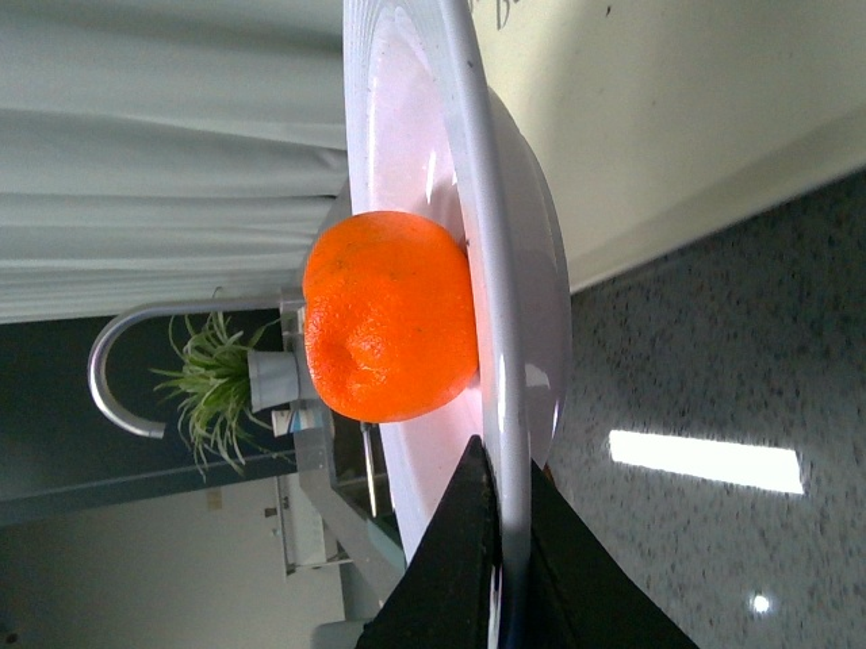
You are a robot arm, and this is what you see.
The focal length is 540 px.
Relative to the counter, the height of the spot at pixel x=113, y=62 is 23.7 cm.
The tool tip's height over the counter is 13.2 cm.
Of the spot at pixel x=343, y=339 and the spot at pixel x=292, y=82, the spot at pixel x=292, y=82 is lower.
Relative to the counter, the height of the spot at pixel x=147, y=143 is 23.3 cm.
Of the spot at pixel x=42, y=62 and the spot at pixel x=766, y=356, the spot at pixel x=766, y=356 is lower.
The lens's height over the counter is 17.3 cm.
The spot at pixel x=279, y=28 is 10.9 cm above the counter.
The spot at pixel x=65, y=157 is 31.1 cm above the counter.
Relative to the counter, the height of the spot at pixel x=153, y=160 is 23.0 cm.
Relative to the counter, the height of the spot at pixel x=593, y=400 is 0.0 cm.
